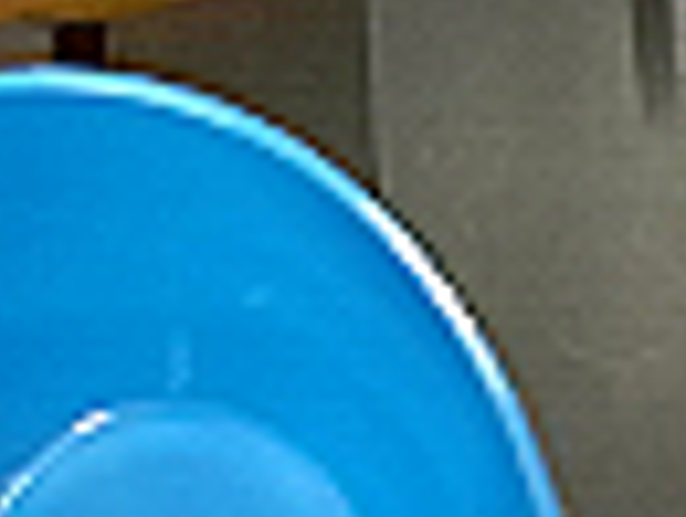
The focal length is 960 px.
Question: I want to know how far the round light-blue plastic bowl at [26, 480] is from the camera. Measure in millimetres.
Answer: 190 millimetres

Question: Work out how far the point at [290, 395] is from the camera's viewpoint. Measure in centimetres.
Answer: 17.4 centimetres

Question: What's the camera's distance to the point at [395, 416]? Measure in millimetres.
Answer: 154 millimetres

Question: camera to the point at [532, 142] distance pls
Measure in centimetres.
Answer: 43.3 centimetres

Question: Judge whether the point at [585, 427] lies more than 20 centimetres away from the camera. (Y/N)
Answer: Y

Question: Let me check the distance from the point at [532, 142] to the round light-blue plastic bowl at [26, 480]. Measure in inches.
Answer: 11.8 inches

